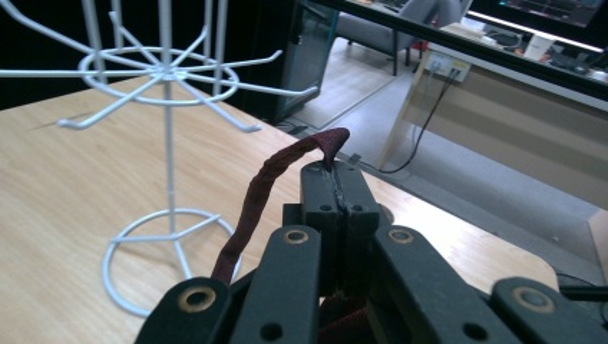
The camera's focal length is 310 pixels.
Which one is more in the foreground, the spot at pixel (x=511, y=96) or the spot at pixel (x=508, y=307)? The spot at pixel (x=508, y=307).
how much deeper in the frame is the spot at pixel (x=481, y=164) than the spot at pixel (x=491, y=91)
[centimetres] A rough figure will do. 74 centimeters.
Of the spot at pixel (x=83, y=191) and the spot at pixel (x=139, y=15), which has the smaller depth? The spot at pixel (x=83, y=191).
Determine whether the spot at pixel (x=379, y=17) is positioned at a distance of less than 50 centimeters from the camera. No.
Determine the distance from the spot at pixel (x=508, y=307) to the spot at pixel (x=481, y=164). [centimetres] A rough figure will do. 227 centimeters.
